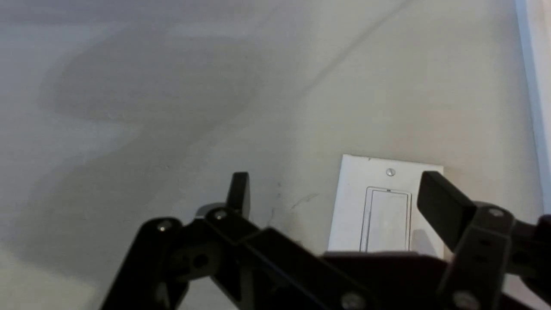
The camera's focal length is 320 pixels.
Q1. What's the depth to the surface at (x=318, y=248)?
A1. 24.4 centimetres

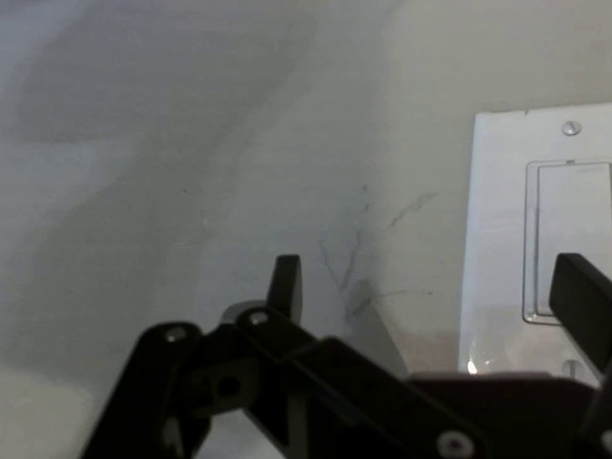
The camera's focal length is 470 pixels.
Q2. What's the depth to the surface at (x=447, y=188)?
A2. 20.5 centimetres

